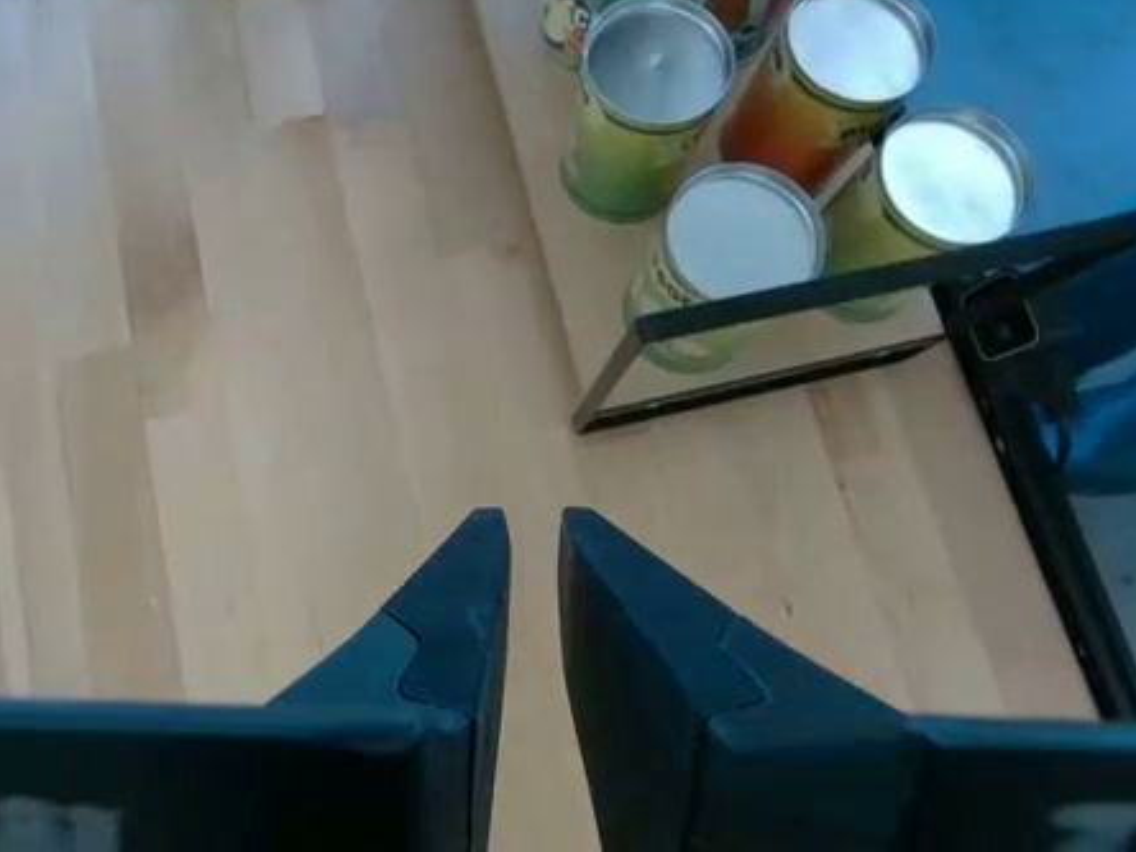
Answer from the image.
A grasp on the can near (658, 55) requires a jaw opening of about 6.0 centimeters.
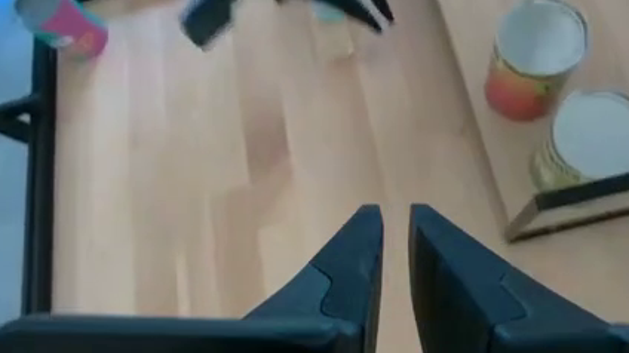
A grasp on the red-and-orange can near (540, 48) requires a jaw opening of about 6.2 centimeters.
